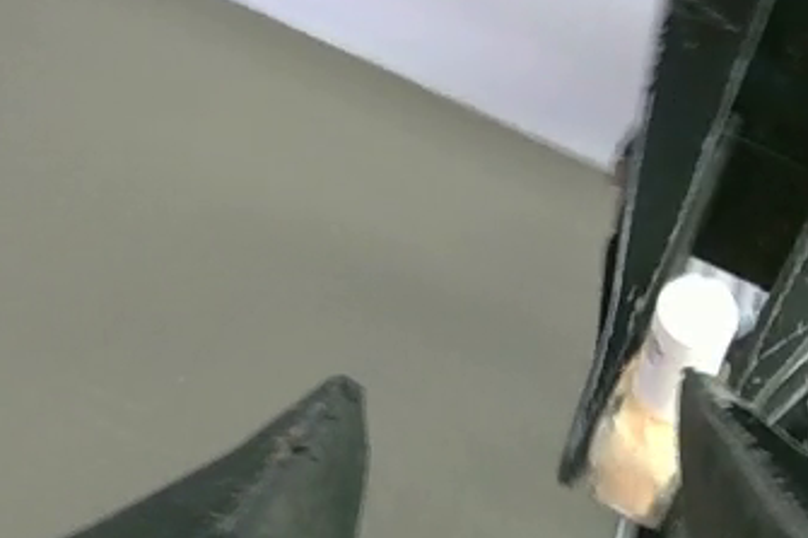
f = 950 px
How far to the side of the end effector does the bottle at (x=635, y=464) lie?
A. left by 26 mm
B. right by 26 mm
B. right by 26 mm
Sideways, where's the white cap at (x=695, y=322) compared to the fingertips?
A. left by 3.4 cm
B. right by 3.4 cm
B. right by 3.4 cm
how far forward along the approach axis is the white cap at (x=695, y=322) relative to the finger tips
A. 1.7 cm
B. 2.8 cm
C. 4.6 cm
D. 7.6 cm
B. 2.8 cm
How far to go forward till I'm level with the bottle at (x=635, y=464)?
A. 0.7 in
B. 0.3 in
A. 0.7 in
